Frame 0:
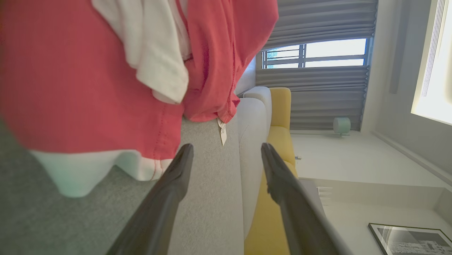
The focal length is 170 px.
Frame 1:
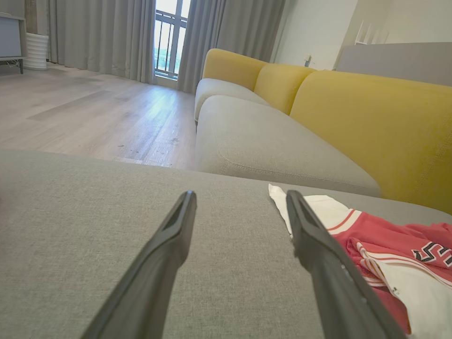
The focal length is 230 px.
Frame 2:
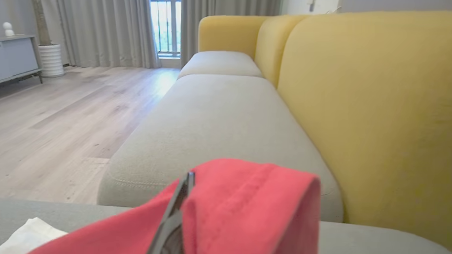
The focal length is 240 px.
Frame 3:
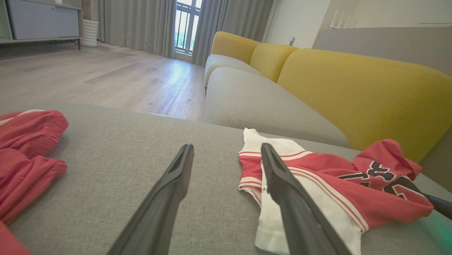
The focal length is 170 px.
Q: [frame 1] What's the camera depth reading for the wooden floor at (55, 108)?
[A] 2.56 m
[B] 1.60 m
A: B
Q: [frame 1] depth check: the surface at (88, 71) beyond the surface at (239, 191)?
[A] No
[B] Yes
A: B
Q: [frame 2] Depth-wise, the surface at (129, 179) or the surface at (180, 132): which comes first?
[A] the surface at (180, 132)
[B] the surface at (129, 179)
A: B
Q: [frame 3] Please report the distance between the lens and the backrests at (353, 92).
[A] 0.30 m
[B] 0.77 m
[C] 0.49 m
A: B
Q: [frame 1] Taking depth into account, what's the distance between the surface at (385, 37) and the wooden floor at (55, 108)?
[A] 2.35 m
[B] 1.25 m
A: A
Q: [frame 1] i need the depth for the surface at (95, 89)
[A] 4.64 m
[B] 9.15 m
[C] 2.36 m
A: C
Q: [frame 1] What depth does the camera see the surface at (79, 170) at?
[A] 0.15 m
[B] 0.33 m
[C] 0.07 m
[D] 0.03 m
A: B
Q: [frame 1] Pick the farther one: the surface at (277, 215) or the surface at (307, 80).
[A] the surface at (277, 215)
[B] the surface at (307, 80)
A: B
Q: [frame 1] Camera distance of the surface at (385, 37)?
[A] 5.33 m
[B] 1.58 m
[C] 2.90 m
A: B
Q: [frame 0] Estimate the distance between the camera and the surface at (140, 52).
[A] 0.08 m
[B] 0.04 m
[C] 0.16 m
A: A
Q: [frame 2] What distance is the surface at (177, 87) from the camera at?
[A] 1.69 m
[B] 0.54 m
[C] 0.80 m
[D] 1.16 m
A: D
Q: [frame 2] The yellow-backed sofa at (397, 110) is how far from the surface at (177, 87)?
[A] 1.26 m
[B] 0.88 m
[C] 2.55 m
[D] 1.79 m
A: B
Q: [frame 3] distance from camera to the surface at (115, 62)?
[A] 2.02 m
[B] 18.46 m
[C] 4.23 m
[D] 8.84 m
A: A
